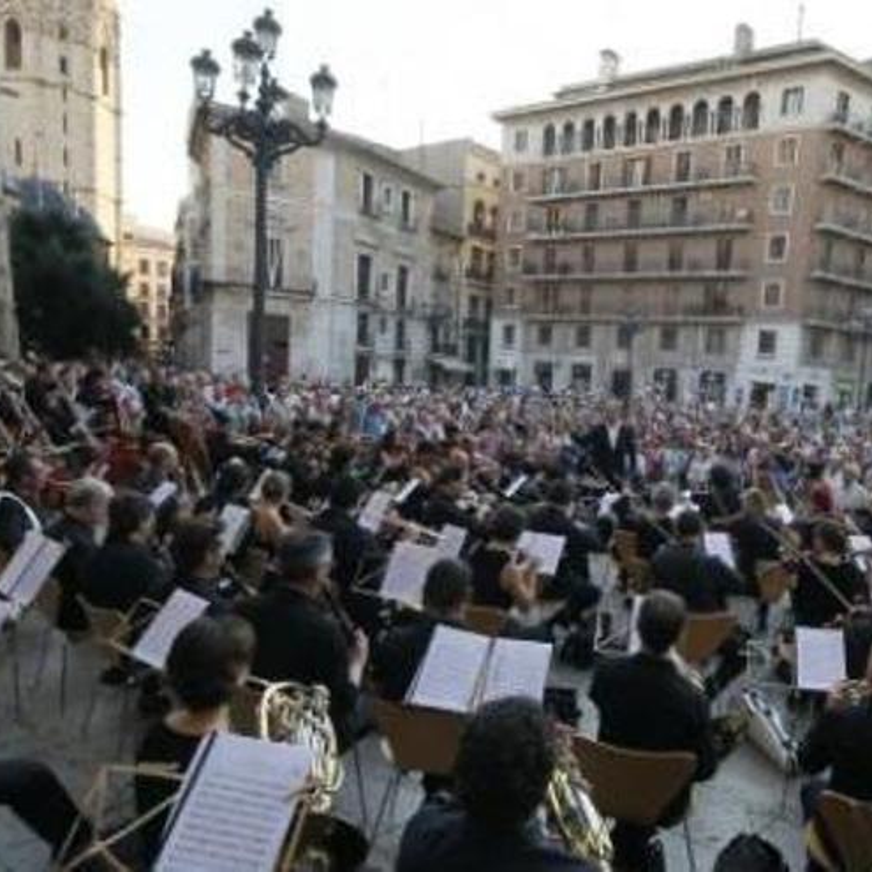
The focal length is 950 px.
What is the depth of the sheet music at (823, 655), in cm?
512.5
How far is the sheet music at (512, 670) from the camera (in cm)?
411.3
